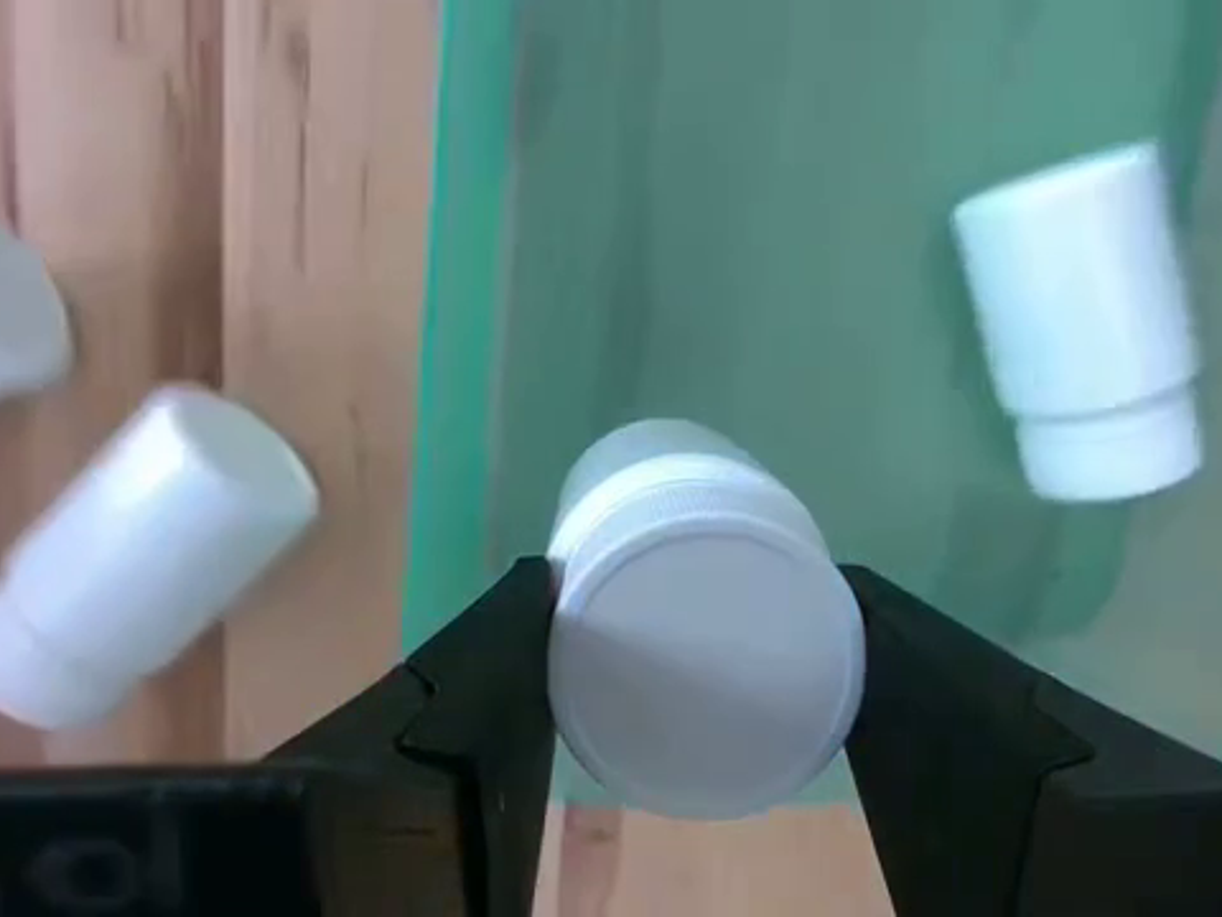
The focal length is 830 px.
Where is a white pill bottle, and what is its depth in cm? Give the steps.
Location: (703, 625)
Opposite edges: (553, 618), (861, 618)
Apparent size = 861 - 553 = 308 px
True size: about 3.4 cm
Distance = focal length * true size / apparent size = 830 * 3.4 / 308 = 9.2 cm
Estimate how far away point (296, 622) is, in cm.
20.6
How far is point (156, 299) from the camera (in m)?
0.19
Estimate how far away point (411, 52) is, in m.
0.18
